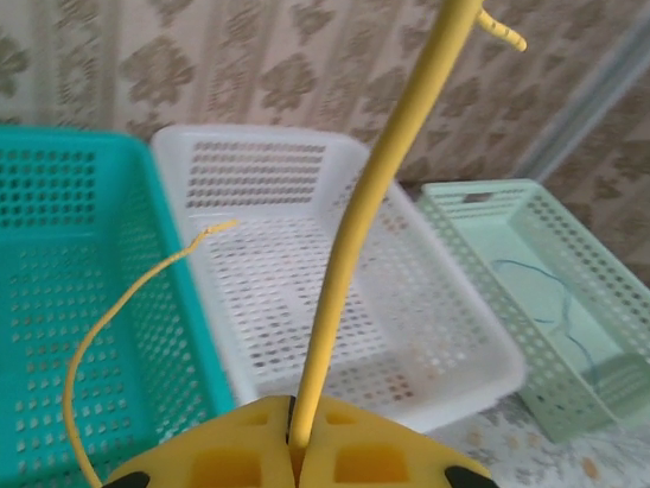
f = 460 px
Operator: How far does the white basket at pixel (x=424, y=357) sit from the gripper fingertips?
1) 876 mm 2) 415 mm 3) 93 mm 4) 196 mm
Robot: 2)
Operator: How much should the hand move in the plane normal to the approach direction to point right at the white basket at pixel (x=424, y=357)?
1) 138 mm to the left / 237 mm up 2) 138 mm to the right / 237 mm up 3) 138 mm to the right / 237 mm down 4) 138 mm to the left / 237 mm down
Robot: 3)
